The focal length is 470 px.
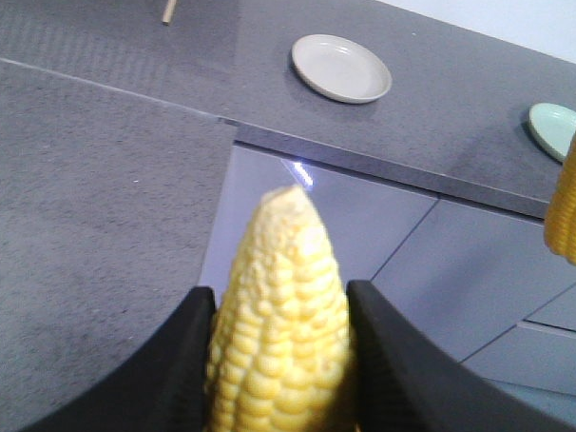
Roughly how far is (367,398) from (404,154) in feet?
2.508

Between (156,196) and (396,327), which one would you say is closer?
(396,327)

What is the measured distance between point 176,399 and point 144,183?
22.26 inches

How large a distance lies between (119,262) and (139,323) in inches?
3.11

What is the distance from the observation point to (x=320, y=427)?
98 mm

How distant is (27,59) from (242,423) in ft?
2.498

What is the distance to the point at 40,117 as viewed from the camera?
631 mm

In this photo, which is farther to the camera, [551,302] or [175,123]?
[551,302]

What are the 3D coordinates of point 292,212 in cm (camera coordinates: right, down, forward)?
(0.1, -0.1, 9.5)

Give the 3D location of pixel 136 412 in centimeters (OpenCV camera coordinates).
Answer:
(-2.2, 2.8, 6.9)

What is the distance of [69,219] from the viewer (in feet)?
1.803

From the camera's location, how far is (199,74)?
792 mm

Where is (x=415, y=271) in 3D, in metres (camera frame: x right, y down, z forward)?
(0.276, 0.120, 1.027)

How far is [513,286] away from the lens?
41.73 inches

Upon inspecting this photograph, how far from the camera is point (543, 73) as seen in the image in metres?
1.161

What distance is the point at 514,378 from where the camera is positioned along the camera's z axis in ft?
4.772

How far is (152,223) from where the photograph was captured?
580 mm

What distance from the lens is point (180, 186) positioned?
0.630 m

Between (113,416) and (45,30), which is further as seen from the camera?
(45,30)

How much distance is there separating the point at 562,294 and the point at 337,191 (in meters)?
0.617

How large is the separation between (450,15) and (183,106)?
31.09 inches

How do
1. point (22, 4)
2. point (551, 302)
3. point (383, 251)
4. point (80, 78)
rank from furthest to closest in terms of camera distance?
point (551, 302) → point (383, 251) → point (22, 4) → point (80, 78)

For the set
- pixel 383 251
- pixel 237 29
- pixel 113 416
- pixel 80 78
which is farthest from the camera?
pixel 383 251
